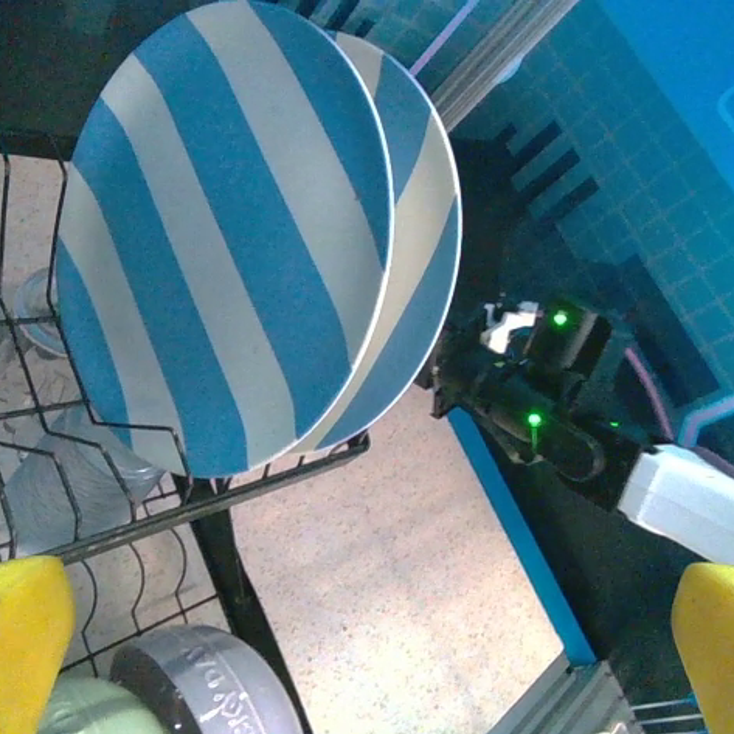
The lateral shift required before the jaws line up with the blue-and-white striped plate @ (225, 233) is 2.5 inches to the left.
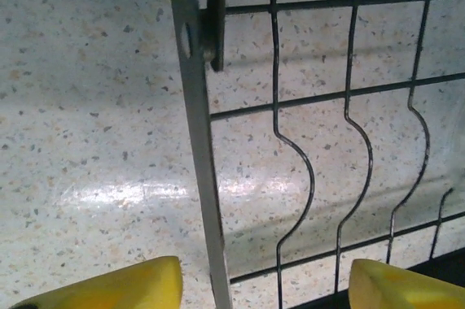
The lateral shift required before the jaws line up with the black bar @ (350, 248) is 2.3 inches to the right.
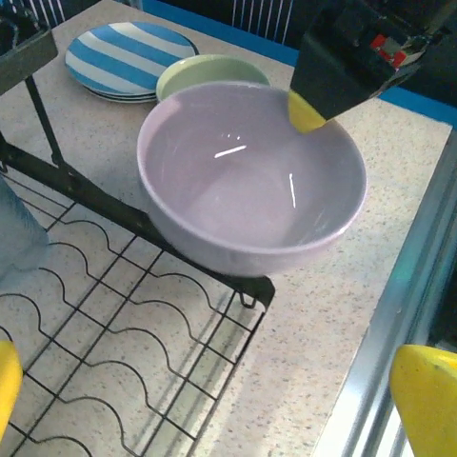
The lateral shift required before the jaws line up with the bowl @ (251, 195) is 1.5 inches to the right.
